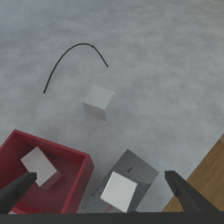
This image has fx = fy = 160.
Input: The spot at column 43, row 54 closer than the box near column 131, row 171? Return a boolean.
Output: False
Input: I need to know which is nearer the camera, the cube near column 119, row 191 or the spot at column 177, row 17.
Output: The cube near column 119, row 191
Input: How far into the scene is the block near column 41, row 168, counting from the camera?
Output: Approx. 0.287 m
Input: If I'm looking through this camera, how far away is the bin near column 37, row 196?
Output: Approx. 0.295 m
Input: Let me know the depth of the spot at column 69, row 38.
Output: Approx. 0.584 m
Input: Need the farther of the spot at column 177, row 207 and the spot at column 3, row 84 from the camera.
Output: The spot at column 177, row 207
